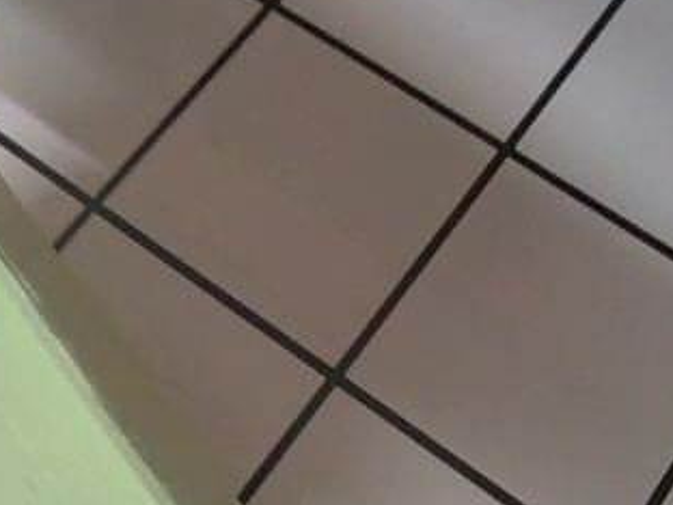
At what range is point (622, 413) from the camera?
0.27m

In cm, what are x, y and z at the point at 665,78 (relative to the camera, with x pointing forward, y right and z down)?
(32.0, 11.4, -5.9)

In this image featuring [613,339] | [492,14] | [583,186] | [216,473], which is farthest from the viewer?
[492,14]

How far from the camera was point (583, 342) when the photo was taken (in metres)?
0.28

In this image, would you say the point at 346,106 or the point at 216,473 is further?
the point at 346,106

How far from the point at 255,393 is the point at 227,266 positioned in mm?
44

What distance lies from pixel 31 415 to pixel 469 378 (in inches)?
5.43

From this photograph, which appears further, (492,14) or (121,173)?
(492,14)

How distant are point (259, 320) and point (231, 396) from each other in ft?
0.09

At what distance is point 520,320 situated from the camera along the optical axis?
28.0 cm

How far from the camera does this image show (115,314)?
0.884 ft

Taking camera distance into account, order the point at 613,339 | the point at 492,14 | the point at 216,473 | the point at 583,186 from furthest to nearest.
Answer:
the point at 492,14, the point at 583,186, the point at 613,339, the point at 216,473

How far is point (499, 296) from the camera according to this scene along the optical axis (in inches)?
11.11

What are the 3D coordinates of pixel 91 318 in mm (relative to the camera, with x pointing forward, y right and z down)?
(268, -79, 21)

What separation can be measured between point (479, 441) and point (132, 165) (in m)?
0.15

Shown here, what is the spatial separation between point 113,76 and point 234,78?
0.04 m

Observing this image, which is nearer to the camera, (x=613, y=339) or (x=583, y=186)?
(x=613, y=339)

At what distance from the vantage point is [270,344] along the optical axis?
27.0 cm

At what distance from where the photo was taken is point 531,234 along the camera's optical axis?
0.958 ft

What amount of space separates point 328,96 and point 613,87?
0.10 m

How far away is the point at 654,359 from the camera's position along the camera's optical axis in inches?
10.94

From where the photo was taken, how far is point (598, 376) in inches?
10.79

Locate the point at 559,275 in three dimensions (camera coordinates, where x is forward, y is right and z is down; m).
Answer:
(0.287, 0.072, 0.008)
